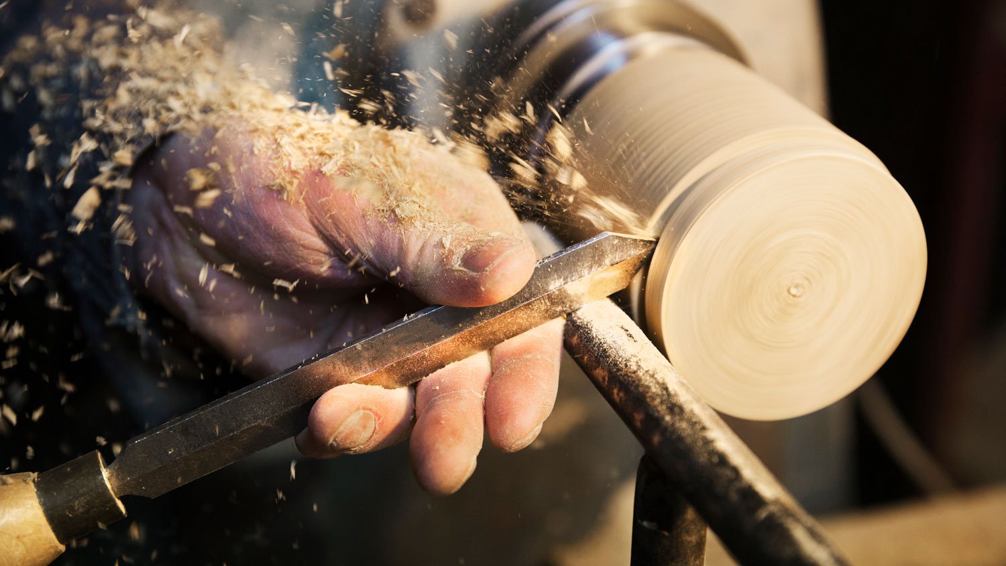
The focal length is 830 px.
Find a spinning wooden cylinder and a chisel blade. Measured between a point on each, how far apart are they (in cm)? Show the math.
Spinning wooden cylinder: pixel (752, 229), depth: about 22.9 cm
Chisel blade: pixel (369, 365), depth: about 22.7 cm
Gap in the image plane: about 11.1 cm
Depth gap = 22.9 - 22.7 = 0.2 cm
Distance = sqrt(gap in the image plane^2 + depth gap^2) = sqrt(11.1^2 + 0.2^2) = 11.1 cm
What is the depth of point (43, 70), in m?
0.314
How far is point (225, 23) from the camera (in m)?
0.323
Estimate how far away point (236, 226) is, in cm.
30.1
